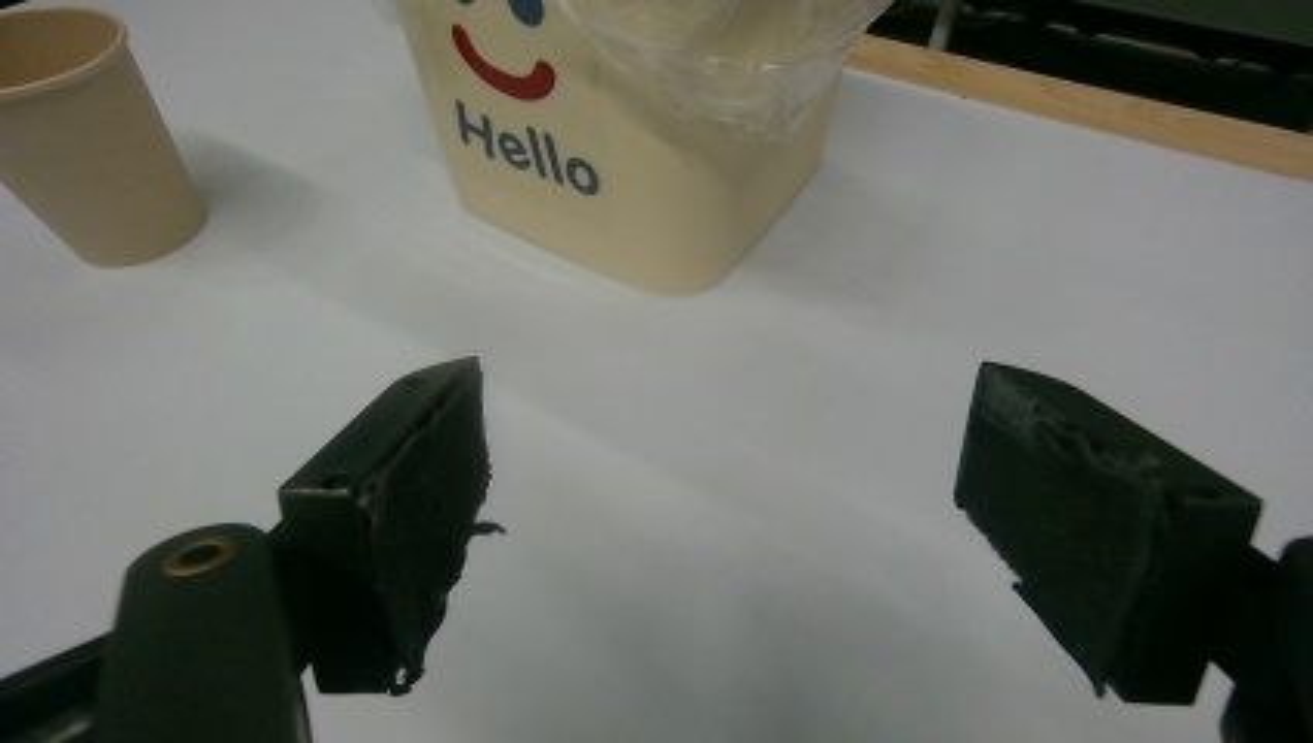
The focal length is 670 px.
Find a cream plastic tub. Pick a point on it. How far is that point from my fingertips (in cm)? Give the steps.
Where the fingertips would meet: at (708, 422), depth: about 11.2 cm
Cream plastic tub: at (630, 184), depth: about 23.6 cm
Ahead = object depth - fingertip depth = 23.6 - 11.2 = 12.4 cm
Right of the fingertips: about -1.7 cm
Down from the fingertips: about -7.5 cm
Total distance = sqrt(ahead^2 + right^2 + down^2) = sqrt(12.4^2 + (-1.7)^2 + (-7.5)^2) = 14.6 cm
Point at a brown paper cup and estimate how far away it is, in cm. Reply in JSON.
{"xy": [94, 168], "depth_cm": 25.4}
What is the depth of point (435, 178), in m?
0.333
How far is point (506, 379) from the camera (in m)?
0.251
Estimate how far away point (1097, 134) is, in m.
0.356
